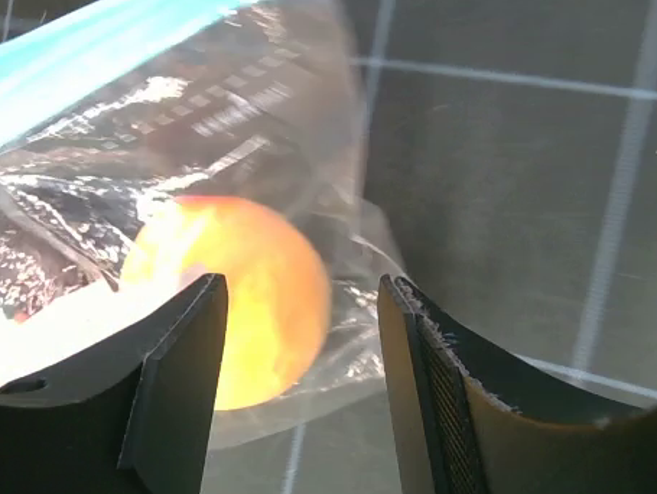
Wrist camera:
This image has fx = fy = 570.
Query: the depth at the spot at 400,152?
Result: 9.4 inches.
Query: Which sits closer to the camera, the spot at 428,384 or the spot at 221,471, in this frame?
Result: The spot at 428,384.
Query: what's the real distance the spot at 432,45 to the spot at 394,461
Result: 6.9 inches.
Query: For this image, is the spot at 432,45 less than 20 inches away from the camera?
Result: Yes.
Query: the camera and the spot at 521,331 more than 16 inches apart?
Result: No.
Query: Depth to the spot at 340,451, please.
Result: 9.9 inches.
Query: Range to the spot at 394,461?
Result: 9.6 inches.
